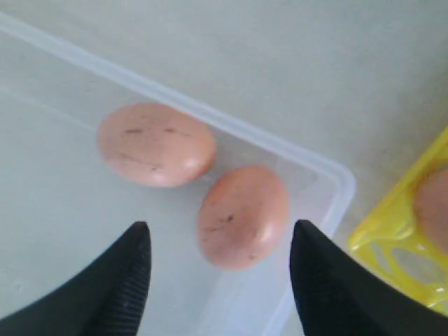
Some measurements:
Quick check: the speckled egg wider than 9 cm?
no
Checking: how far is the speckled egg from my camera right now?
16 cm
